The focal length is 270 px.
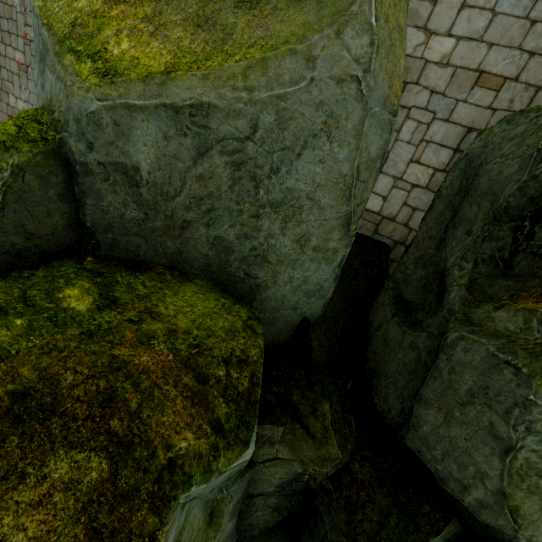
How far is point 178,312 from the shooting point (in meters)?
2.36

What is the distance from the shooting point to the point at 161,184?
239 cm

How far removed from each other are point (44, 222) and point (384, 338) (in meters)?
4.15

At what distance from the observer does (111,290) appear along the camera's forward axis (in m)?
2.27

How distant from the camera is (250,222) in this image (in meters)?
2.64

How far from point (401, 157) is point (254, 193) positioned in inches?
148

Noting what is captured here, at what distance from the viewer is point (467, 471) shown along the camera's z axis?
2.48 meters

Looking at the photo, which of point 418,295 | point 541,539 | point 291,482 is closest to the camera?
point 541,539

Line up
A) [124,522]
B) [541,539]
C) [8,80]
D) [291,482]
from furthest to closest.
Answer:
[8,80], [291,482], [541,539], [124,522]

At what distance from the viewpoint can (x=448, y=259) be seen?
131 inches

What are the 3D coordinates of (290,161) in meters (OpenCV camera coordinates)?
(0.18, -0.99, 2.44)

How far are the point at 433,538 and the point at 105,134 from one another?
197 inches

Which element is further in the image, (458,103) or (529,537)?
(458,103)

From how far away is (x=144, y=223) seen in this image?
100 inches

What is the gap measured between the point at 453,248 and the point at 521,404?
5.81ft

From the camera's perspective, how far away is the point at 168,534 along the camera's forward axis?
1506 mm

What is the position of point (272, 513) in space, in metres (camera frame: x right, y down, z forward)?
(0.02, 3.27, 3.65)

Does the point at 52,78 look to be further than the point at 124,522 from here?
Yes

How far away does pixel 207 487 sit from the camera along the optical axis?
1793 mm

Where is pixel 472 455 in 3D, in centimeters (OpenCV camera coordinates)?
(183, 168, 247)

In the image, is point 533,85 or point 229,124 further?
point 533,85

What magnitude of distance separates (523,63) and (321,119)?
4071 millimetres

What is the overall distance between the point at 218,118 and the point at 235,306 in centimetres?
169
